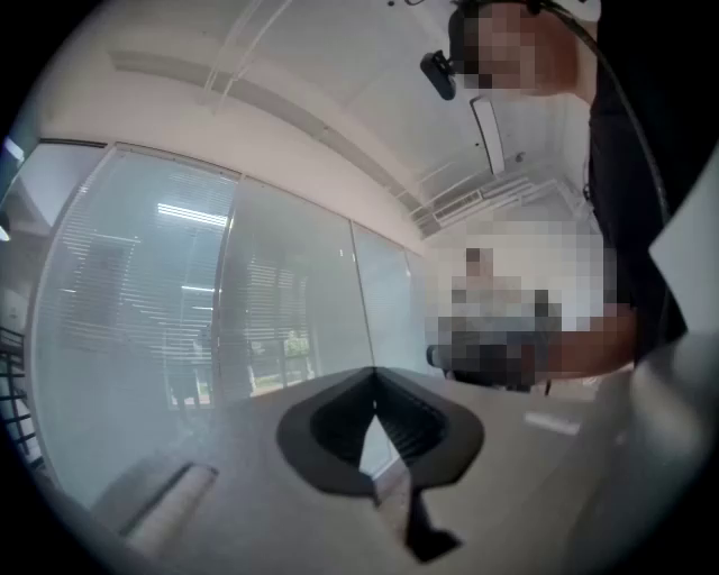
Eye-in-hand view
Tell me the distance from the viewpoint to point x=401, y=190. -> 9.0 ft
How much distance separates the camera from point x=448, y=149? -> 6.4 ft
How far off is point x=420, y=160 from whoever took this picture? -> 7.1 ft
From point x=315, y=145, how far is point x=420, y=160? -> 5.0 ft
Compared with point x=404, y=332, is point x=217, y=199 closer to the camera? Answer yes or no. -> Yes
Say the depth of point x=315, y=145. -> 5.6 ft
